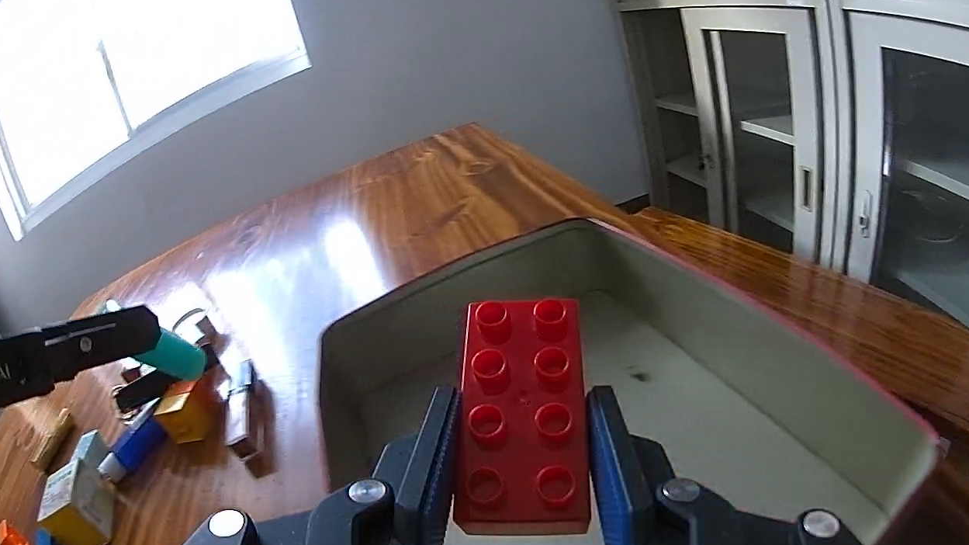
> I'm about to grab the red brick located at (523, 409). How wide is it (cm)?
2.9 cm
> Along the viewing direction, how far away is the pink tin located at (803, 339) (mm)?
163 mm
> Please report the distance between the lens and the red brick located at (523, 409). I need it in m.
0.110 m
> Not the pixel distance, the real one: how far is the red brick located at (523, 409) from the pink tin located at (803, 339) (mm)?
122 mm
